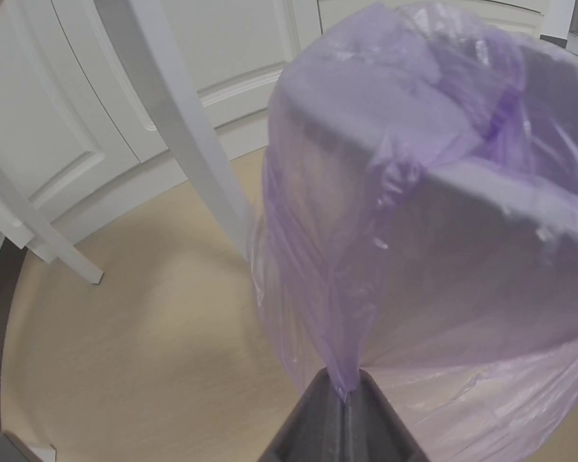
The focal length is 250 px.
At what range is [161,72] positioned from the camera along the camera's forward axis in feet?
0.44

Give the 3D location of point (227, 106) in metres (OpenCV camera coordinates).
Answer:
(-0.120, -0.230, 0.438)

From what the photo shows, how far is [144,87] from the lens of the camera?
0.450 ft

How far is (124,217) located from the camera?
51.6 centimetres

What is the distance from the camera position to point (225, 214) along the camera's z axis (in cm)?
22.6

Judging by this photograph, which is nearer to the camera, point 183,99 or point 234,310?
point 183,99

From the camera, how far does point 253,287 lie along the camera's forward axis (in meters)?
0.32

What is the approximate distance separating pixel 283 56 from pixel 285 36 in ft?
0.12

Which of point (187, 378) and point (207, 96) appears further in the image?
point (207, 96)

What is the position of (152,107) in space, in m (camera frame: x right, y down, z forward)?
(-0.091, -0.080, 0.147)

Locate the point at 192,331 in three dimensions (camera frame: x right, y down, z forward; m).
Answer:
(-0.128, 0.126, 0.301)

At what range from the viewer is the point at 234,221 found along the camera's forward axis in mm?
234

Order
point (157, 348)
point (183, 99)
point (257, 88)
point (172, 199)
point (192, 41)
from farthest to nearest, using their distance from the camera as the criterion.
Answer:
point (172, 199)
point (257, 88)
point (192, 41)
point (157, 348)
point (183, 99)

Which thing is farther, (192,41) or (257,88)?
(257,88)

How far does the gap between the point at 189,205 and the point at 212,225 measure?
0.09 meters

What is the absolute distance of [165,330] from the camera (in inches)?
12.29

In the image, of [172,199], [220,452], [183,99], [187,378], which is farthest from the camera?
[172,199]

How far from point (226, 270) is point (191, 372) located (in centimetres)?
14.2

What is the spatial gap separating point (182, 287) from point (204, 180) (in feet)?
0.70

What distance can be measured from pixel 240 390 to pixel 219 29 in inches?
20.12

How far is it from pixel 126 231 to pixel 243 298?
34.0 centimetres

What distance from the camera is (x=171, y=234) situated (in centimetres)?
43.1

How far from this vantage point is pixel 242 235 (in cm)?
24.8
